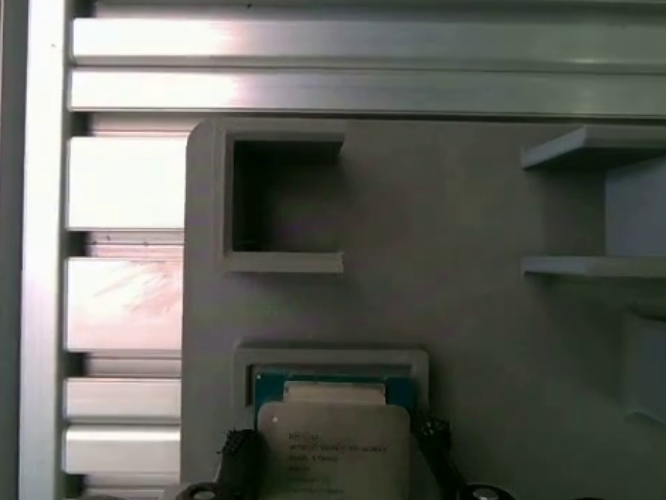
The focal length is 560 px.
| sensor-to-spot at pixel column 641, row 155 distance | 15.7 centimetres |
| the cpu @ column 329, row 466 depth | 15.7 centimetres |
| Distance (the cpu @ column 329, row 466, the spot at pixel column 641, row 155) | 12.1 centimetres |
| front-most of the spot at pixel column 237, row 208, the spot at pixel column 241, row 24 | The spot at pixel column 237, row 208 |
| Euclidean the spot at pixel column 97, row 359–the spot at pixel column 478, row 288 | 12.7 centimetres |
